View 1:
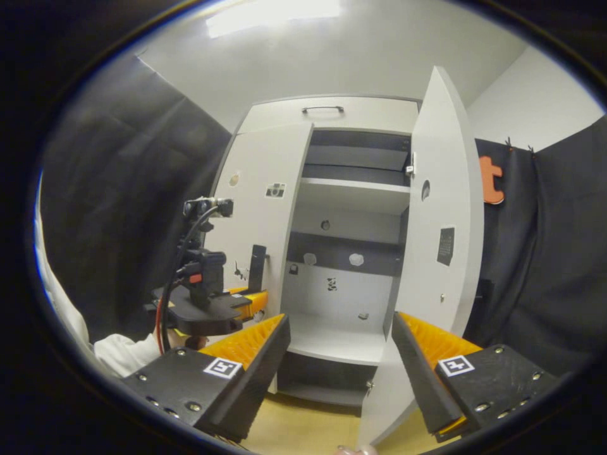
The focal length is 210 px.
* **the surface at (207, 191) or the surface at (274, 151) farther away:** the surface at (207, 191)
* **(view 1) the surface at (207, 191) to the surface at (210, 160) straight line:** 8.2 inches
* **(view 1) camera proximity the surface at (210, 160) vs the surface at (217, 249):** the surface at (217, 249)
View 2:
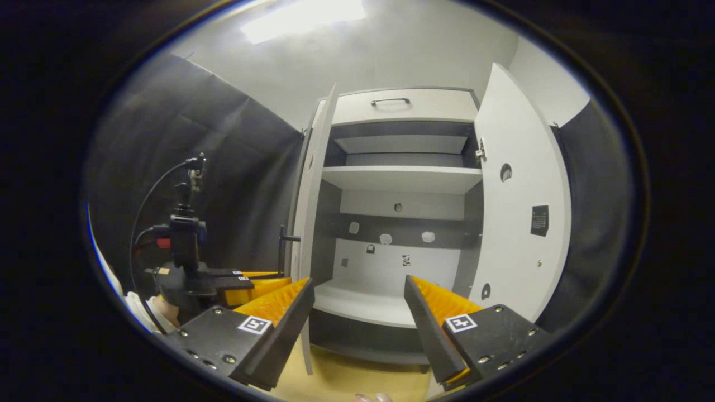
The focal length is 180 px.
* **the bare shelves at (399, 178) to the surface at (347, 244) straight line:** 14.7 inches
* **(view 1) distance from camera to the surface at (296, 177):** 17.6 inches
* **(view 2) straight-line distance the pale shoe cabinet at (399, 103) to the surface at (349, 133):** 7.5 inches
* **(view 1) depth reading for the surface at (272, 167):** 18.6 inches
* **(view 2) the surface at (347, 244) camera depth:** 27.7 inches
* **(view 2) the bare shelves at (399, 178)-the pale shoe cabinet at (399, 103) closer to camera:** the pale shoe cabinet
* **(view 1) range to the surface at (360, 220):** 27.2 inches
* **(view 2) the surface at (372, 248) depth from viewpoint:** 26.1 inches
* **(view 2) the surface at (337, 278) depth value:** 27.4 inches
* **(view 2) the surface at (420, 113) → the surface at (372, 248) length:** 21.3 inches
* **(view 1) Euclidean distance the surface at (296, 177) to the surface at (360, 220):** 13.5 inches
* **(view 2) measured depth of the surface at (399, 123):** 16.4 inches
